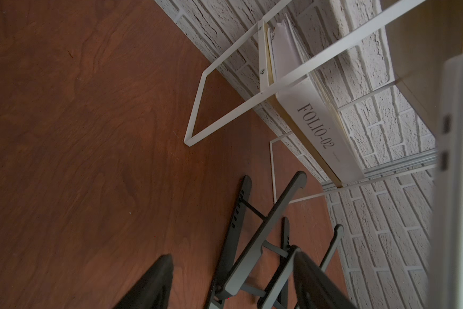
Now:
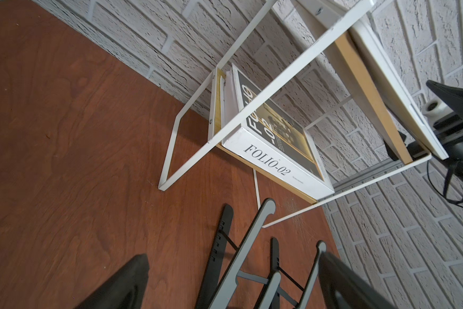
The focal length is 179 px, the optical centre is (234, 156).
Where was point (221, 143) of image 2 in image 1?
[275, 96]
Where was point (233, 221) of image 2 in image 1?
[252, 193]
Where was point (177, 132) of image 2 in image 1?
[203, 89]
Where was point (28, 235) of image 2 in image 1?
[49, 160]
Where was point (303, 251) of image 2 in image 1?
[309, 235]
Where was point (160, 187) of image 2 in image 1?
[186, 142]
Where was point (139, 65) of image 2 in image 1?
[168, 5]
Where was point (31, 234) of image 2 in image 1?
[52, 160]
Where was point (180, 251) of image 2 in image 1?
[203, 212]
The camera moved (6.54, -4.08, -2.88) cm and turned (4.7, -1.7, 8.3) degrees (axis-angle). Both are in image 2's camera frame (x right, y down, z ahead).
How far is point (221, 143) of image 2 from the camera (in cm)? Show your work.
Match in image 1: (275, 96)
Lens distortion: small
Corrected for the turn = (275, 96) rotated by (-4.7, 1.7, -8.3) degrees = (272, 106)
Disparity in x = 272 - 221 = 51 px
Pixels from centre = 272 - 234 = 38 px
Depth = (focal length * move right - pixels from centre * move ahead) / disparity = (179 * 6.54 - 38 * (-2.88)) / 51 = (1170.66 - (-109.44)) / 51 = 1280.1 / 51 = 25.1 cm
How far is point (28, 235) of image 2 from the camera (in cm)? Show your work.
Match in image 1: (49, 160)
Lens distortion: small, but non-square pixels can throw off triangulation
Estimated depth ~ 20.1 cm
